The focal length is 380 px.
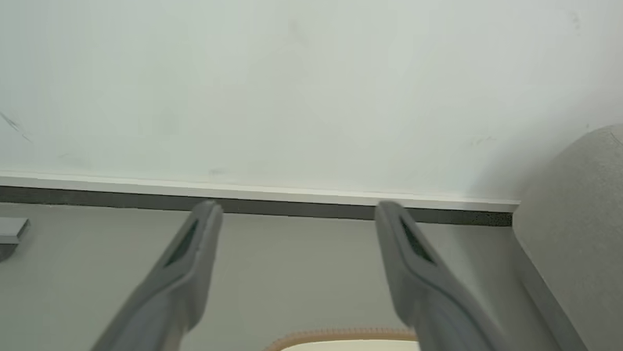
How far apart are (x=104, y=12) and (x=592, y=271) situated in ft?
2.516

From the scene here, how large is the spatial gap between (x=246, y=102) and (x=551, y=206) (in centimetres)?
50.9

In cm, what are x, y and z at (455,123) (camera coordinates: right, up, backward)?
(25.6, 9.3, -70.2)

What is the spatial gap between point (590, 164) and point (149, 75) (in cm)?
67.0

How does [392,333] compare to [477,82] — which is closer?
[392,333]

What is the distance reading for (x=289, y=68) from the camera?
61.3 centimetres

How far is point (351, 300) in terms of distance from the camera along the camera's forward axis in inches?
25.73

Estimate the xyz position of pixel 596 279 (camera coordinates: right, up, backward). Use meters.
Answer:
(0.375, -0.137, -0.512)

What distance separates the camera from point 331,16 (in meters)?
0.570

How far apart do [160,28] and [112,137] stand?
22.2 cm

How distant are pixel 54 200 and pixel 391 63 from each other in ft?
2.213

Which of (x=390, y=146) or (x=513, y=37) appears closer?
(x=513, y=37)

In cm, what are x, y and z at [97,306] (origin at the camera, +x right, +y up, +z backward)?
(-33.3, -20.5, -56.6)

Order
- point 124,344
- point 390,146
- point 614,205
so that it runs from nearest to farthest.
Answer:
point 124,344
point 614,205
point 390,146

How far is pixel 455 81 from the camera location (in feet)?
2.141

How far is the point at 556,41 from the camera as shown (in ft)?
2.055

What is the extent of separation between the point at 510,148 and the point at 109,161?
75.4cm

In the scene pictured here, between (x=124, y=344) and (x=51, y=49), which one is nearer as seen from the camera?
(x=124, y=344)

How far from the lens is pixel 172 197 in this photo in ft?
2.416

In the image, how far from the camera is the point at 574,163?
582 millimetres

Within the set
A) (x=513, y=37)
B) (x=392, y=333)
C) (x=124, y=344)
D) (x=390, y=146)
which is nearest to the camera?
(x=124, y=344)

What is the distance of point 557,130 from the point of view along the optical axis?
0.731m

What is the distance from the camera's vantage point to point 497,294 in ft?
2.324
